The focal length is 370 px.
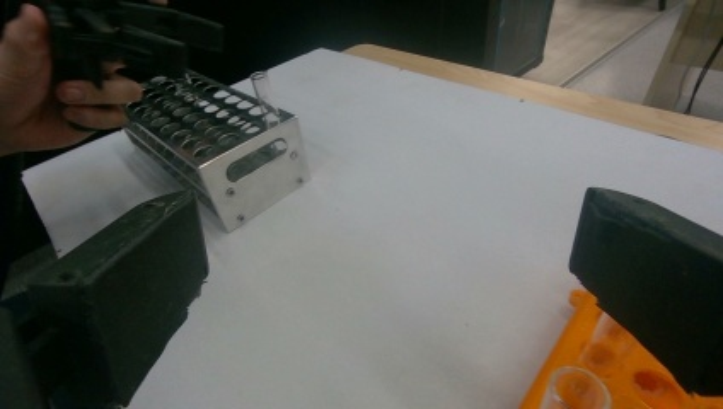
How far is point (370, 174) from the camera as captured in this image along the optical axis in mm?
379

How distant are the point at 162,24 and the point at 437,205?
0.280 meters

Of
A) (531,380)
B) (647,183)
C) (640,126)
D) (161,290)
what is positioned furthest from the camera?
(640,126)

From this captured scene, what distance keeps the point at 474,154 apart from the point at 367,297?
20.4cm

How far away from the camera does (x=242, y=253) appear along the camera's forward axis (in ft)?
1.035

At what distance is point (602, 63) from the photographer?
2091 mm

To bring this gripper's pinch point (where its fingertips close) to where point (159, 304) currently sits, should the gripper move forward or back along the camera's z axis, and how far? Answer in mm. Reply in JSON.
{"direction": "back", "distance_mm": 44}

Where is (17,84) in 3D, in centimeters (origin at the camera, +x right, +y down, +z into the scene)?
(-23.6, -8.4, 25.4)

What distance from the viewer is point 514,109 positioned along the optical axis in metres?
0.445

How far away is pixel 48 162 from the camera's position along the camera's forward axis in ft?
1.532

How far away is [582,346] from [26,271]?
4.938 feet

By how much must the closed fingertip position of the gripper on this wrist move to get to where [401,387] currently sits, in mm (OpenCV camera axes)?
(15, 100, 106)

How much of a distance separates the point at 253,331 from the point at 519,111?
1.245 feet

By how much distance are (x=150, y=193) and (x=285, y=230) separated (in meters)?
0.174

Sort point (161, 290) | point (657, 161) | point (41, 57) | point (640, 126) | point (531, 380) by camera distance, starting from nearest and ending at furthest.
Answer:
1. point (161, 290)
2. point (531, 380)
3. point (41, 57)
4. point (657, 161)
5. point (640, 126)

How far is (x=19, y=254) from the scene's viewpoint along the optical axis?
1172mm

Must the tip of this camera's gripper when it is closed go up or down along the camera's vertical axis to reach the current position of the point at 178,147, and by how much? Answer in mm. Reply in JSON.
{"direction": "up", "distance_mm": 59}

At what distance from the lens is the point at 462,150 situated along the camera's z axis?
39.4cm

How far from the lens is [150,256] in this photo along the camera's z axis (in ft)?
0.219

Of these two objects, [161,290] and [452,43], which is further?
[452,43]

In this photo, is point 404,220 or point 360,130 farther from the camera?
point 360,130

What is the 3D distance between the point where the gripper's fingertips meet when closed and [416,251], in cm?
18.9

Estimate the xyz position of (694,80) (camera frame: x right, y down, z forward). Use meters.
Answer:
(1.103, -0.412, 1.215)

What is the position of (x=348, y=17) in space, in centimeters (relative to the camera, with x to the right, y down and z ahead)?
(-3.8, -60.7, 119.2)

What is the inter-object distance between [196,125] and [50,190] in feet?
0.736

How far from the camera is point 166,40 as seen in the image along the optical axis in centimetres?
24.1

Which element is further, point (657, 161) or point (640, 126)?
point (640, 126)
